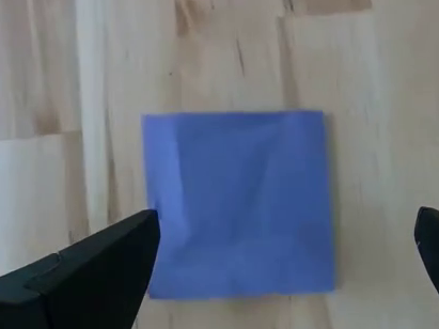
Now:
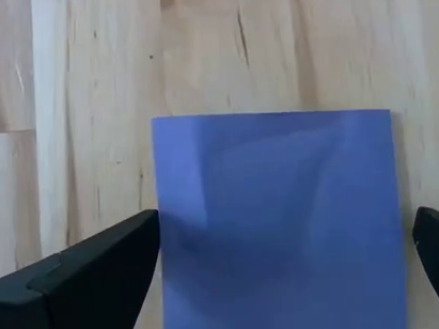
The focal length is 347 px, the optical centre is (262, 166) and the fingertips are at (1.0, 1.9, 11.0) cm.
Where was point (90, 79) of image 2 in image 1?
[124, 91]
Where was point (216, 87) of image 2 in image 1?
[221, 96]
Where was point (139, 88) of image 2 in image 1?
[161, 97]
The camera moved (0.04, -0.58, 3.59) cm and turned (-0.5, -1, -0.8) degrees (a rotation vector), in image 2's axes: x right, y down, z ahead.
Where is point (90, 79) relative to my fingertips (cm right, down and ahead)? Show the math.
Match in image 1: (124, 91)
Lens distortion: small
With the camera's turn undone = (124, 91) rotated by (0.5, 1, 0.8) degrees = (132, 86)
Disparity in x = 132 - 90 = 42 px
Pixels from centre = 132 - 262 = -130 px
Depth = (focal length · move right - pixels from centre · move ahead) / disparity = (347 · 0.04 - (-130) · 3.59) / 42 = (13.88 - (-466.7)) / 42 = 480.58 / 42 = 11.4 cm
Right of the camera = (x - centre x) · depth / focal length = (90 - 262) · 11.4 / 347 = -5.7 cm
Down from the camera = (y - centre y) · depth / focal length = (79 - 166) · 11.4 / 347 = -2.9 cm
From the fingertips = (right, down, depth) - fingertips = (-5.7, -2.9, 11.4) - (1.0, 1.9, 11.0) = (-6.7, -4.8, 0.4) cm
Between the fingers? no
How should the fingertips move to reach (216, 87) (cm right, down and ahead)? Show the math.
Match in image 1: (221, 96)
Lens distortion: small
With the camera's turn undone = (221, 96) rotated by (0.5, 1, 0.8) degrees = (228, 92)
Disparity in x = 228 - 216 = 12 px
Pixels from centre = 228 - 262 = -34 px
Depth = (focal length · move right - pixels from centre · move ahead) / disparity = (347 · 0.04 - (-34) · 3.59) / 12 = (13.88 - (-122.06)) / 12 = 135.94 / 12 = 11.3 cm
Right of the camera = (x - centre x) · depth / focal length = (216 - 262) · 11.3 / 347 = -1.5 cm
Down from the camera = (y - centre y) · depth / focal length = (87 - 166) · 11.3 / 347 = -2.6 cm
From the fingertips = (right, down, depth) - fingertips = (-1.5, -2.6, 11.3) - (1.0, 1.9, 11.0) = (-2.5, -4.5, 0.3) cm
Between the fingers? no
